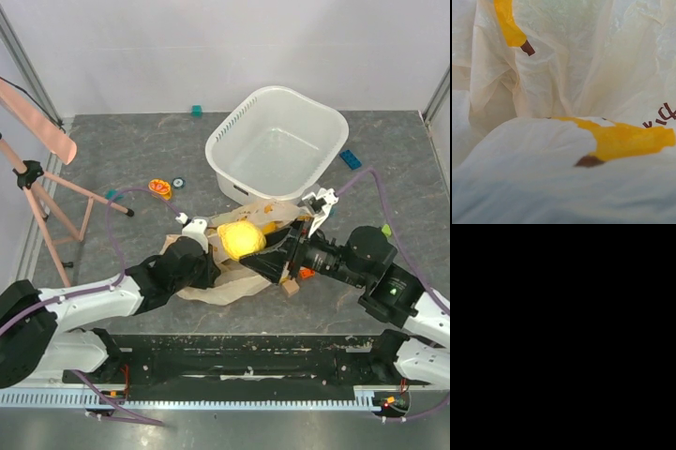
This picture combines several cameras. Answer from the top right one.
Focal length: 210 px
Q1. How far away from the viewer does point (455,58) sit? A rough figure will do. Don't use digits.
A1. one hundred fifteen millimetres

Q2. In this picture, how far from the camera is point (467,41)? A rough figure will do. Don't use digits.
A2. one hundred thirteen millimetres

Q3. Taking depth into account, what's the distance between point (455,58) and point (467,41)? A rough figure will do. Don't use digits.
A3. eleven millimetres

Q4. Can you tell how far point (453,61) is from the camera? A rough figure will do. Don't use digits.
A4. one hundred fifteen millimetres

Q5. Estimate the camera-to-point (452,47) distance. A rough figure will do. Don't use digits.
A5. one hundred thirteen millimetres

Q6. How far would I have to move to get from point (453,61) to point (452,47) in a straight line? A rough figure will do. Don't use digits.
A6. seven millimetres

